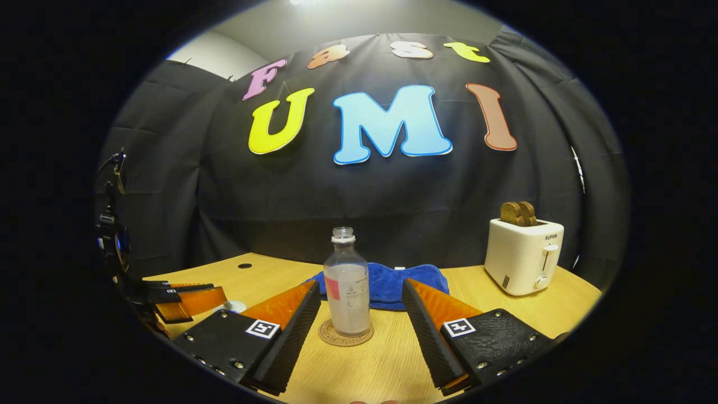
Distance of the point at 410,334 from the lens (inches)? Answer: 8.3 in.
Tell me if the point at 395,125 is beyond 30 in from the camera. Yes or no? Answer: No.
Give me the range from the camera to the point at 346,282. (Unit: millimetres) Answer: 201 mm.
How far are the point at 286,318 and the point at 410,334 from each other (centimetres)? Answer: 24.0 cm.
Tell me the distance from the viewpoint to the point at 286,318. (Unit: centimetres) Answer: 8.1 cm.
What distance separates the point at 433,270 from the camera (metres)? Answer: 0.387 m.
